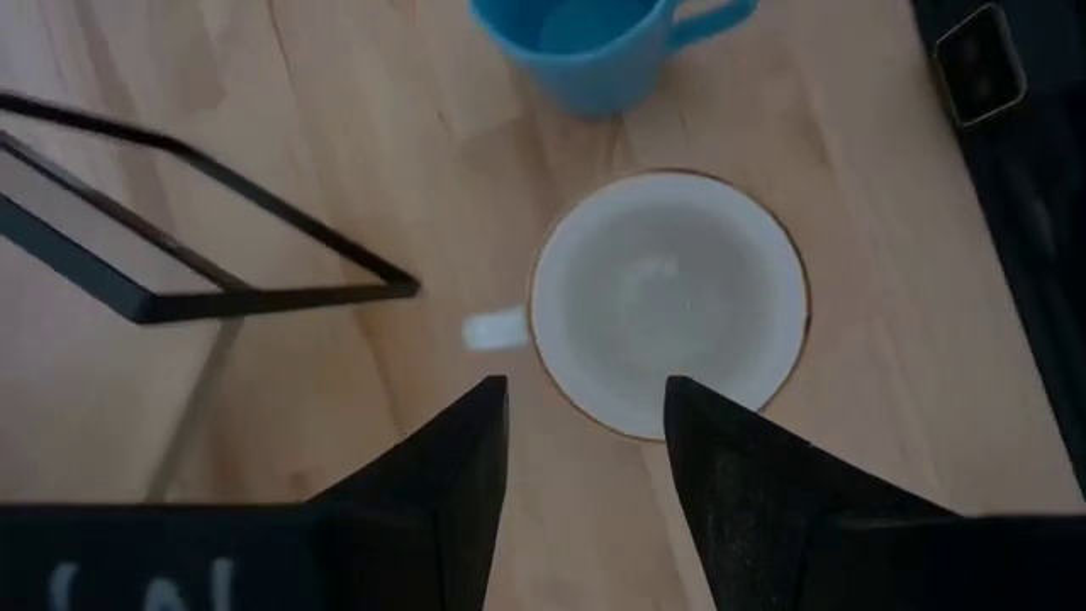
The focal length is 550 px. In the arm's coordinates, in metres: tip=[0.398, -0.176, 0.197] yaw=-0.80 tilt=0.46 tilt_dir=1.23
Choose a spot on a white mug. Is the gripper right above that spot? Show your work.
White mug: at (669, 291)
Where the gripper would land: (629, 380)
Gap right in the image ≈ 0.014 m
Gap up in the image ≈ 0.031 m
Image right, in the arm's axes = (cos(yaw), sin(yaw)) = (cos(-0.80), sin(-0.80)) = (0.697, -0.717)
Image up, in the arm's axes = (-sin(yaw), cos(yaw)) = (0.717, 0.697)
Move = gap right × image right + gap up × image up = 0.014 × (0.697, -0.717) + 0.031 × (0.717, 0.697) = (0.032, 0.012) m
Goal = tip + move = (0.398, -0.176) + (0.032, 0.012) = (0.430, -0.164) m
Distance to move = √(0.032² + 0.012²) = 0.034 m
Lined up (within 0.02 m)? 0.034 ≥ 0.02, so no
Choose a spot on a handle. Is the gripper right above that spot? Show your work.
Handle: at (684, 34)
Where the gripper would land: (629, 380)
Gap right in the image ≈ 0.025 m
Gap up in the image ≈ 0.156 m
Image right, in the arm's axes = (cos(yaw), sin(yaw)) = (cos(-0.80), sin(-0.80)) = (0.697, -0.717)
Image up, in the arm's axes = (-sin(yaw), cos(yaw)) = (0.717, 0.697)
Move = gap right × image right + gap up × image up = 0.025 × (0.697, -0.717) + 0.156 × (0.717, 0.697) = (0.129, 0.091) m
Goal = tip + move = (0.398, -0.176) + (0.129, 0.091) = (0.527, -0.085) m
Distance to move = √(0.129² + 0.091²) = 0.158 m
Lined up (within 0.02 m)? 0.158 ≥ 0.02, so no
